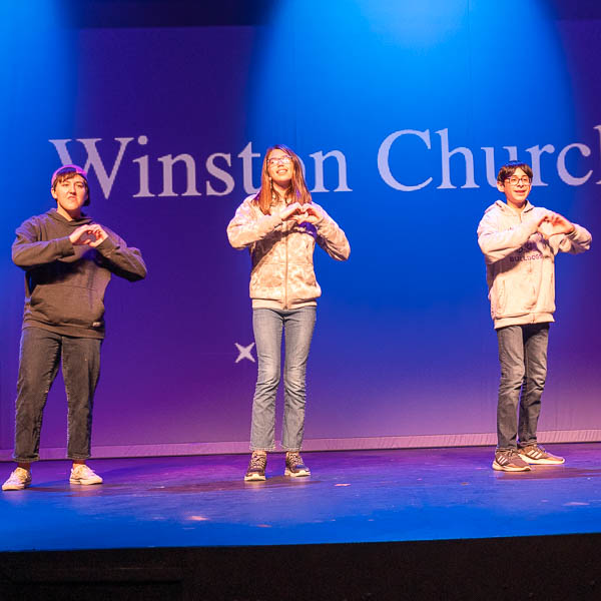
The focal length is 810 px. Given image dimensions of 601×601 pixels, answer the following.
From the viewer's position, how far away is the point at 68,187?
3.60 meters

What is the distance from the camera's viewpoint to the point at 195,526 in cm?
237

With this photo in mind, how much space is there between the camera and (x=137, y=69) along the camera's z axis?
15.9 feet

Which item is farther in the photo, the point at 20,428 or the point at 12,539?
the point at 20,428

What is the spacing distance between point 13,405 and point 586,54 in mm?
4038

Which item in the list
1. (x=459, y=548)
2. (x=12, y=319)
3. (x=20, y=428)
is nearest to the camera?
(x=459, y=548)

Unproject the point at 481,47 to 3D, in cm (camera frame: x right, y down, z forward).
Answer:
(110, -154, 490)

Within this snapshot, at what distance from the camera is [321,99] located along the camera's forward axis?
4.86 m

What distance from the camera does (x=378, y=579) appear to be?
2066 mm

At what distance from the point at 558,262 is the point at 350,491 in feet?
7.98

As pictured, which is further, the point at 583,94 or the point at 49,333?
the point at 583,94

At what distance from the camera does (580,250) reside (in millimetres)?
3832

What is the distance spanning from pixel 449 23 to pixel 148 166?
6.62ft

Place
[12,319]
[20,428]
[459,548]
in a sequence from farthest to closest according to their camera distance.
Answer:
[12,319], [20,428], [459,548]

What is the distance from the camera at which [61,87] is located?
484cm

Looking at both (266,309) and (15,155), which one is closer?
(266,309)

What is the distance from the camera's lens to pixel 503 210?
3.76m

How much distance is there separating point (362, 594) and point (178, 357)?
115 inches

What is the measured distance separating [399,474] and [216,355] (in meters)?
1.62

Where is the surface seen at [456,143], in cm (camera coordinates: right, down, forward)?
(94, -95, 488)

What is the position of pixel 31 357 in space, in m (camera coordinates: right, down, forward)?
(-1.16, 0.24, 3.46)

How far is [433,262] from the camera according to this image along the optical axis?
15.9ft

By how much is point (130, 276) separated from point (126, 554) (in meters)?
1.77
